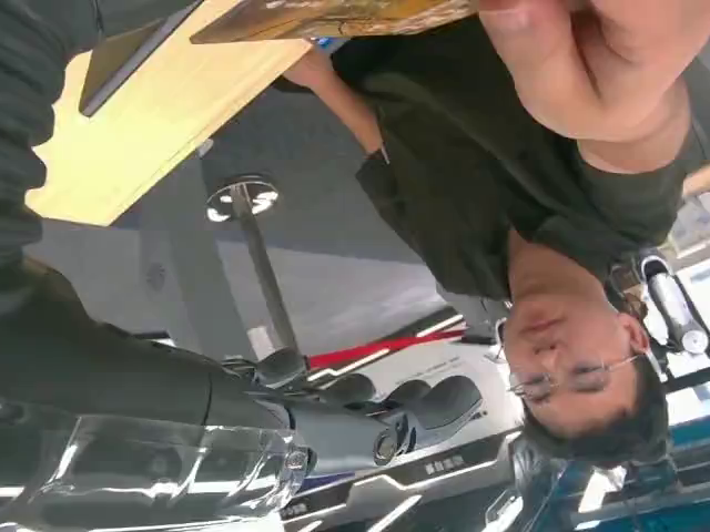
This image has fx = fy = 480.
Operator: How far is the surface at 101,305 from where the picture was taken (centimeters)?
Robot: 276 centimeters
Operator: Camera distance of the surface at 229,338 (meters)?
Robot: 1.54 meters
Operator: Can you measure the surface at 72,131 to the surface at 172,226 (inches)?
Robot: 42 inches
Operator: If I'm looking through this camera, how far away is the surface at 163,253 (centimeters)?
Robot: 156 centimeters
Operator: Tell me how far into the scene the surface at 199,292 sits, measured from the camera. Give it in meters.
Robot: 1.56 meters
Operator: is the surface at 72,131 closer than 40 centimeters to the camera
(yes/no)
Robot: No
